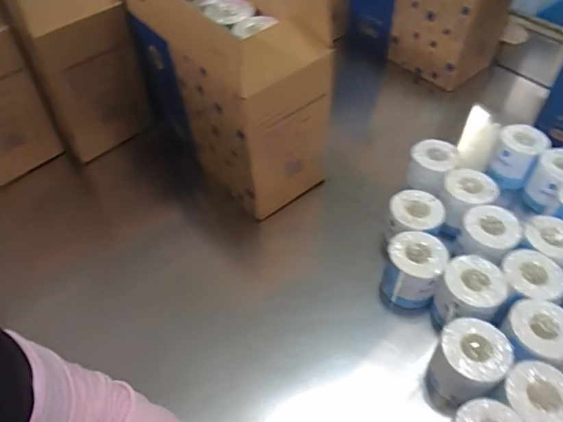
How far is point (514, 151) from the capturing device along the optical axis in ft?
3.262

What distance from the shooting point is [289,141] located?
901 mm

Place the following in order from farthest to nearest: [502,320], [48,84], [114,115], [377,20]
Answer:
[377,20]
[114,115]
[48,84]
[502,320]

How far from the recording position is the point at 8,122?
0.963 meters

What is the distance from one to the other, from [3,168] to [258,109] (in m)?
0.617

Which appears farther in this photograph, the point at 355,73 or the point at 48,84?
the point at 355,73

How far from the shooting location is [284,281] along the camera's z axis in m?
0.962

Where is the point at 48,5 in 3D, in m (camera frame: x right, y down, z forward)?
(-0.441, -0.388, 0.875)

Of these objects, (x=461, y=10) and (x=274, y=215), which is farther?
(x=461, y=10)

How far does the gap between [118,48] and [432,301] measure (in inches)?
32.19

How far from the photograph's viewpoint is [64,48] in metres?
0.923

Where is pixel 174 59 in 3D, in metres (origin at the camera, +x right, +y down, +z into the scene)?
(-0.200, -0.281, 0.861)

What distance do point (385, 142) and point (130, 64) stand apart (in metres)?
0.739

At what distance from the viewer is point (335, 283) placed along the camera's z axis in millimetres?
937

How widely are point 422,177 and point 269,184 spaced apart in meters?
0.325

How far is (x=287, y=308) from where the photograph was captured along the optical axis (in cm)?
92.7

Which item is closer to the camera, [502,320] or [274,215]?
[502,320]

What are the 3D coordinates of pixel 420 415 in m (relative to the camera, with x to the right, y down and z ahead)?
(0.227, 0.335, 0.757)

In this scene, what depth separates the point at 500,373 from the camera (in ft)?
2.160

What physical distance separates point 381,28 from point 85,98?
852 millimetres

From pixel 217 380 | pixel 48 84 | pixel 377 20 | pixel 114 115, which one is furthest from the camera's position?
pixel 377 20

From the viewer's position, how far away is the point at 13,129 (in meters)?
0.973

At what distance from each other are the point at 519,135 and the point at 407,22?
1.607 ft
